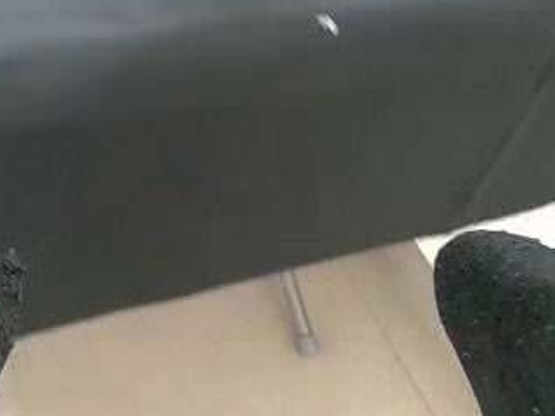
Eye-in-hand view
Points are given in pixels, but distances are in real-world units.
A straight line from pixel (47, 123) to pixel (11, 285) would be 6.0 inches long.
A straight line from pixel (486, 382) to pixel (306, 302) would be 35.3 inches long.
A straight line from pixel (94, 31) to pixel (358, 111) would be 4.7 inches long.
Of the two, pixel (358, 111) and pixel (208, 99), the farther is pixel (358, 111).
Looking at pixel (47, 123) and pixel (486, 382), what sits nearer the lens is pixel (486, 382).
The z-distance from the camera to pixel (94, 31) is 9.3 inches.
Pixel (11, 285) sits 3.7 inches from the camera.
The depth of pixel (306, 302) is 38.6 inches.
